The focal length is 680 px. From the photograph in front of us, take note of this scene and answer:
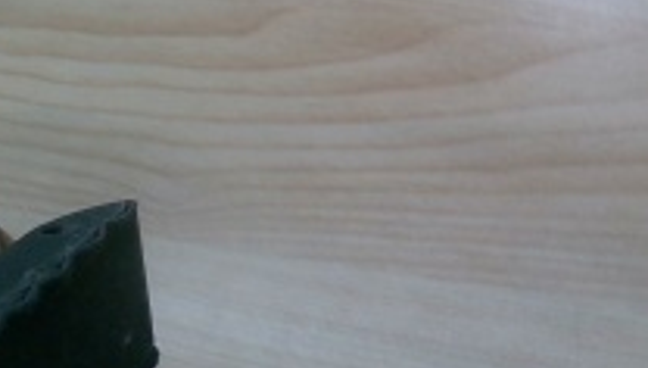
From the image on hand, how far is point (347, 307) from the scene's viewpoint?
0.530 feet

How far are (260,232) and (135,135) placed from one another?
0.172 ft

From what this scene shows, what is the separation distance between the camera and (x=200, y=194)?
0.616ft

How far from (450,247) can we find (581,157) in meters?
0.04

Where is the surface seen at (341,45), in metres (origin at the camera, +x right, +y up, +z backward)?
(0.006, 0.042, -0.208)

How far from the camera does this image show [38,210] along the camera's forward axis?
19.5 cm

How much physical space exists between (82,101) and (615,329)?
16.4 cm

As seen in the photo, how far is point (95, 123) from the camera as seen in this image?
0.21 m

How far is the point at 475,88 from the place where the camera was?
19.0 cm

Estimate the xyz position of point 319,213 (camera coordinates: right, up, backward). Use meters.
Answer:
(-0.001, -0.008, -0.177)

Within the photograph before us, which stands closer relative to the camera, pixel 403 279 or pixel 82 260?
pixel 82 260

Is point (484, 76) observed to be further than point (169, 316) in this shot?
Yes

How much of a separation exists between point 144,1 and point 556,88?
0.14 m

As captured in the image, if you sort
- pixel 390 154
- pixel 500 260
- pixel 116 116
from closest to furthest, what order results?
pixel 500 260 < pixel 390 154 < pixel 116 116

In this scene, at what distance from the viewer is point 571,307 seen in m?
0.15

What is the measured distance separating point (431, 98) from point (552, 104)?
3.4 cm

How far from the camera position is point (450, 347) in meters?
0.15

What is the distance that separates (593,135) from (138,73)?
0.450 ft

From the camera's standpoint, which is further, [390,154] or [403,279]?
[390,154]

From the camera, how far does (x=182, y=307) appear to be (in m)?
0.17

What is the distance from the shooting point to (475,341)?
15.1cm

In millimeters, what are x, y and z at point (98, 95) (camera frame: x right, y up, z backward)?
(-67, 27, -215)

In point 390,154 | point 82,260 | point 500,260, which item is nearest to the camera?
point 82,260
